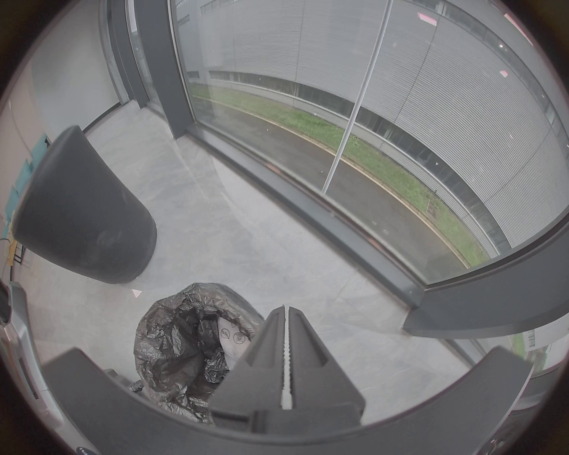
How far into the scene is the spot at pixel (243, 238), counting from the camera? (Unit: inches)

19.5 inches

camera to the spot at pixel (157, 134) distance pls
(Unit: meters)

0.781 meters

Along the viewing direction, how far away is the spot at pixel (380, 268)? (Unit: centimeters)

42.7 centimeters

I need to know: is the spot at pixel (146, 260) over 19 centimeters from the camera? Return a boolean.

True

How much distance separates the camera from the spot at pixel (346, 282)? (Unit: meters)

0.452 meters

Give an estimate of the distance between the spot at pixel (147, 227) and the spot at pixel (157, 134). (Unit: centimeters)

86.1 centimeters

